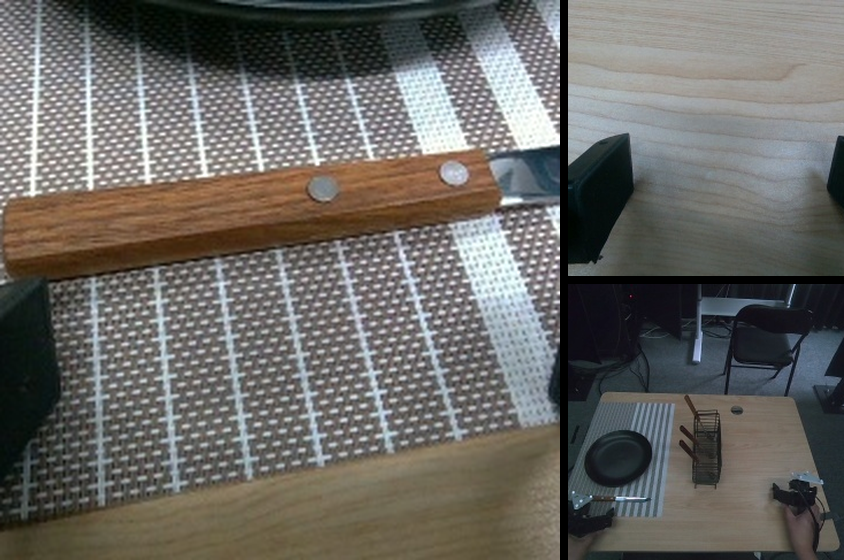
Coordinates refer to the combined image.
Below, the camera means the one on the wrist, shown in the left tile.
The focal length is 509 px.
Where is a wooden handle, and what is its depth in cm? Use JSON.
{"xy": [253, 213], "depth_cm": 9.8}
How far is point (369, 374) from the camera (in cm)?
9.7
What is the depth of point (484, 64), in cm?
12.9
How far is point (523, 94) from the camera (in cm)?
12.5
